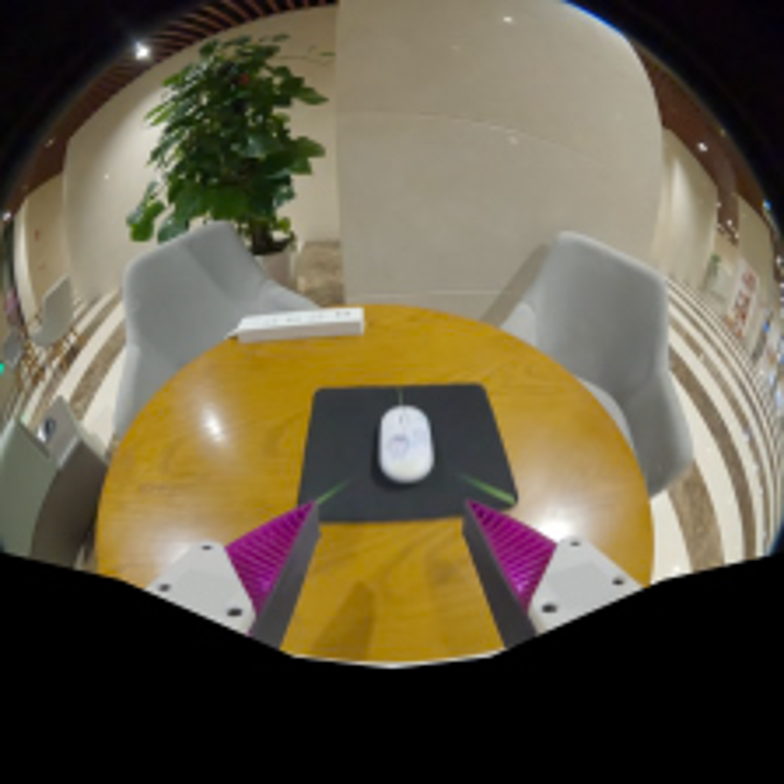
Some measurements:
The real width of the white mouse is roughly 55mm.
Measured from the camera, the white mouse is 347mm away.
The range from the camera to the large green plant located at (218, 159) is 920mm.
